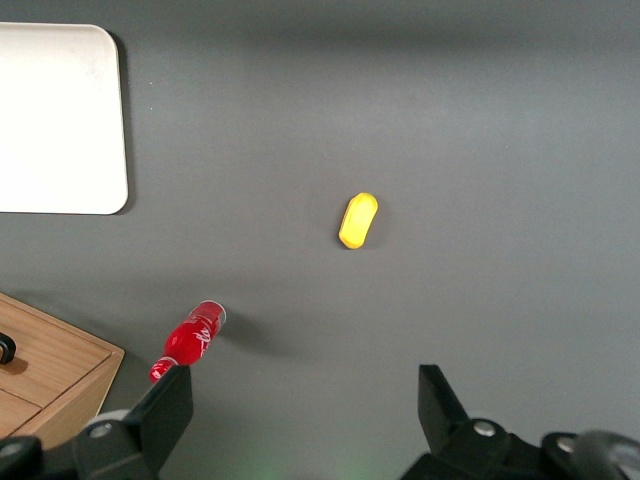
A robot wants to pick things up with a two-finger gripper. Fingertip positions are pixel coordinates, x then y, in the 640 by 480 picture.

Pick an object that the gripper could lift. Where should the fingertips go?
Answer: [[338, 212], [373, 225]]

